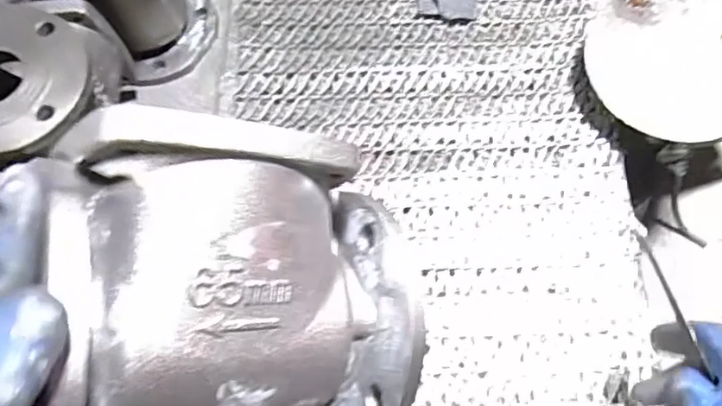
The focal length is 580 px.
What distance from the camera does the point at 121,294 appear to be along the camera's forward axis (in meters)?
0.296

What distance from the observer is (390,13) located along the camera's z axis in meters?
0.609

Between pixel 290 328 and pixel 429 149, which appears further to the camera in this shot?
pixel 429 149

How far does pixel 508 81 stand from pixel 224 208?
0.366 metres

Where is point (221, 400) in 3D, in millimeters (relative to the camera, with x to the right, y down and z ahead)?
(-72, 104, 317)

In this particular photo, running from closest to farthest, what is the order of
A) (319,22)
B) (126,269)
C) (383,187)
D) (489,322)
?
(126,269) → (489,322) → (383,187) → (319,22)

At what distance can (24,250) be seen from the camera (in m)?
0.260

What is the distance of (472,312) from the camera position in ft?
1.608

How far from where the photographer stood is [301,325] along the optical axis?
0.335m

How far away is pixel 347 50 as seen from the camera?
599mm

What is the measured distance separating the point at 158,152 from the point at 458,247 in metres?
0.298

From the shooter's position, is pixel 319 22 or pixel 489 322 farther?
pixel 319 22

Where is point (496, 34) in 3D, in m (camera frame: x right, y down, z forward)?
(0.143, -0.177, 0.594)

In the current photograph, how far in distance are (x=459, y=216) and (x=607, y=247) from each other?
137 millimetres

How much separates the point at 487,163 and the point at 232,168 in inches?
11.78

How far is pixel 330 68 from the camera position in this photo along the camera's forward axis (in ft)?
1.951

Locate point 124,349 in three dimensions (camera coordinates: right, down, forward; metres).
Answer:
(-0.110, 0.069, 0.290)

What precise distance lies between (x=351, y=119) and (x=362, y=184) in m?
0.071

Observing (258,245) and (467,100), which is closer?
(258,245)

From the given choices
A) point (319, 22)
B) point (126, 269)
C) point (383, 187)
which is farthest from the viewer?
point (319, 22)

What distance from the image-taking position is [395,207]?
0.531 meters

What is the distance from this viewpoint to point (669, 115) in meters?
0.502
